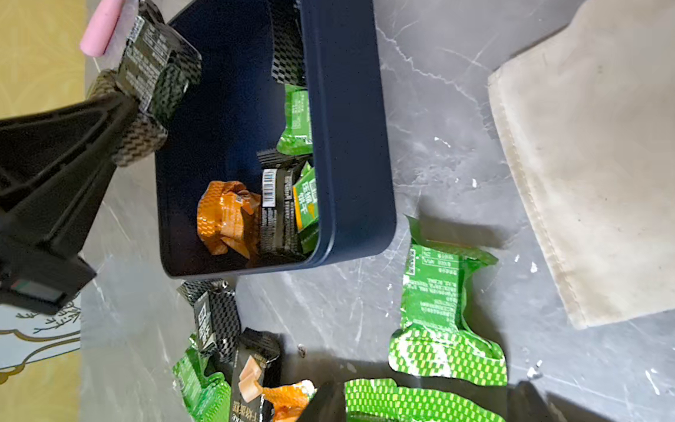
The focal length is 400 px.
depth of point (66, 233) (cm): 23.0
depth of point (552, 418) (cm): 7.7
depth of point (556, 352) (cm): 18.5
